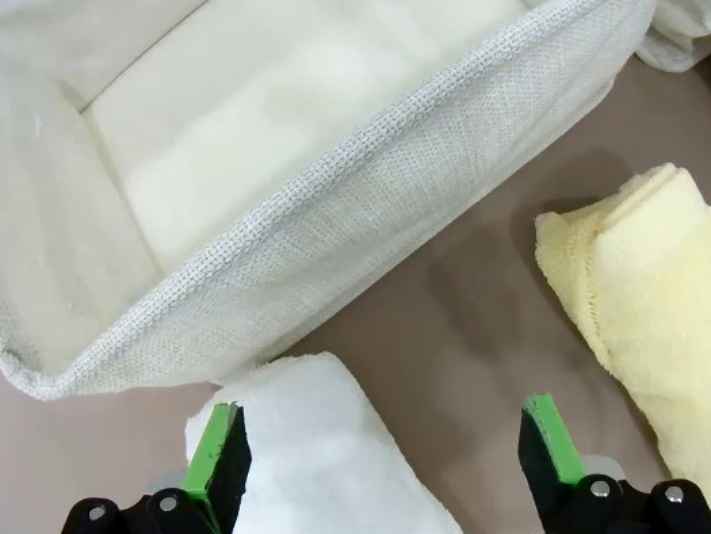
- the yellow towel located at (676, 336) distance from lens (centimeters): 15.3
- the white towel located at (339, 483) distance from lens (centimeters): 17.8
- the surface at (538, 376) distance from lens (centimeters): 22.5
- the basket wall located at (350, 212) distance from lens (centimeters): 13.5
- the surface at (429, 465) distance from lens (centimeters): 22.9
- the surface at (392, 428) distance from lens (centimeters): 23.3
